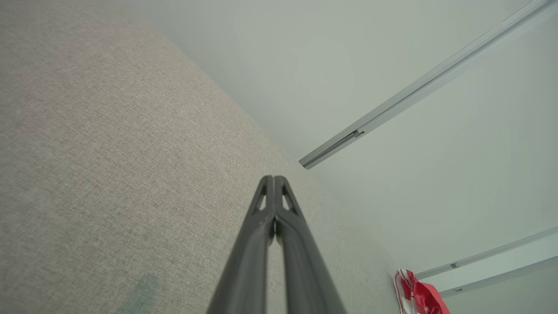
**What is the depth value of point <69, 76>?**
Approx. 19.2 cm.

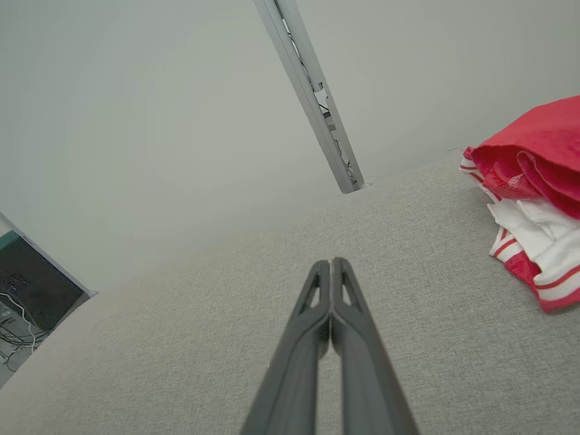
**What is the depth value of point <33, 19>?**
Approx. 70.3 cm.

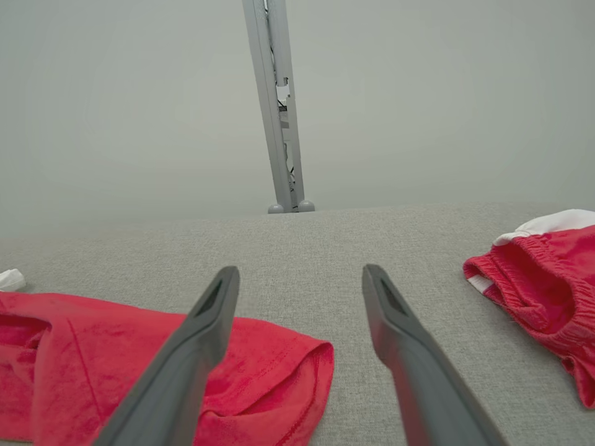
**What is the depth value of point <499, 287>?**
Approx. 22.7 cm.

